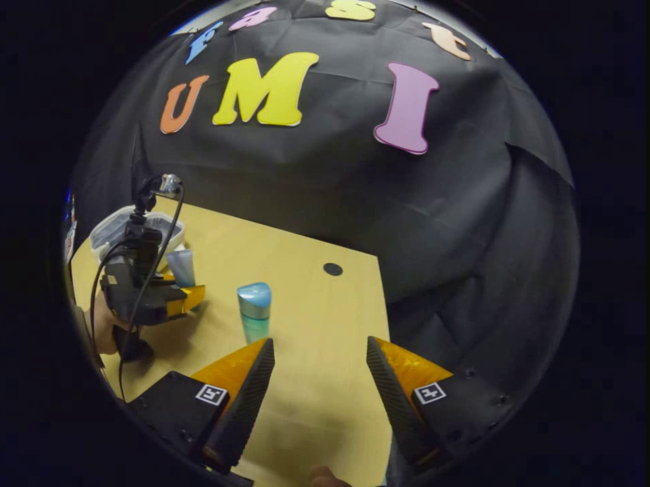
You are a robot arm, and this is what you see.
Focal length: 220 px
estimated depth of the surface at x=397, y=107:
500 mm
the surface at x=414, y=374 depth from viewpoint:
85 mm
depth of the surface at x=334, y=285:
567 mm
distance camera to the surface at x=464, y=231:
683 mm
